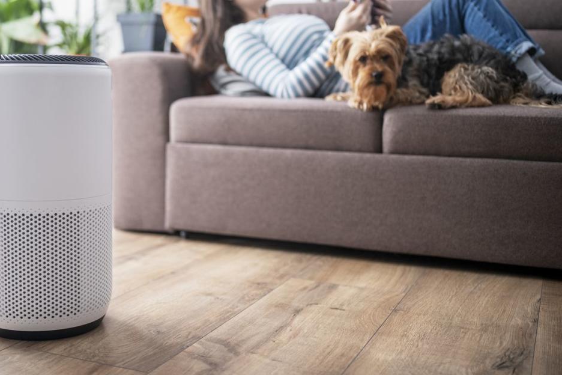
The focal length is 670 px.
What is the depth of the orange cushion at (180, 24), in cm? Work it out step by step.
Endpoints: (181, 4), (182, 53)
True size ≈ 21.0 cm
Size in the image = √((182 − 181)² + (53 − 4)²) = 49 px
Distance = focal length × true size / size in the image = 670 × 21.0 / 49 = 287.1 cm
